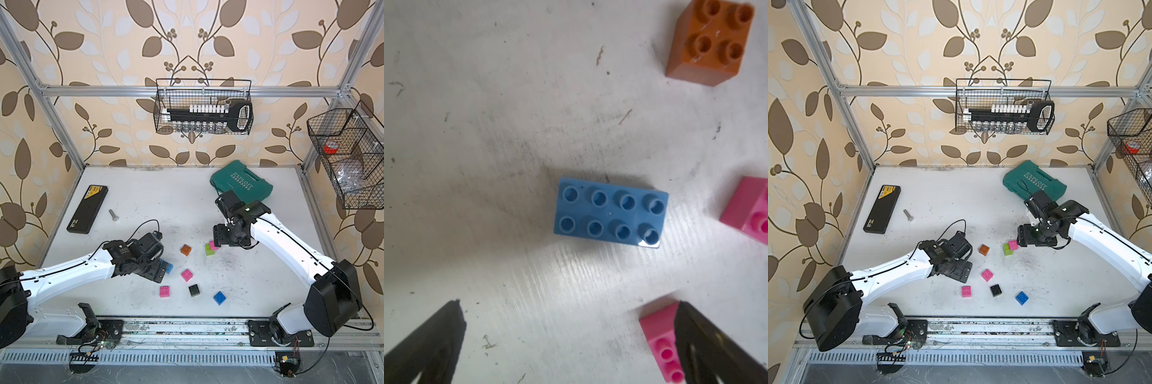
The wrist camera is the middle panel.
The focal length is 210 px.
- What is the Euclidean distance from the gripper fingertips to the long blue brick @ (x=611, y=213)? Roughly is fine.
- about 5 centimeters
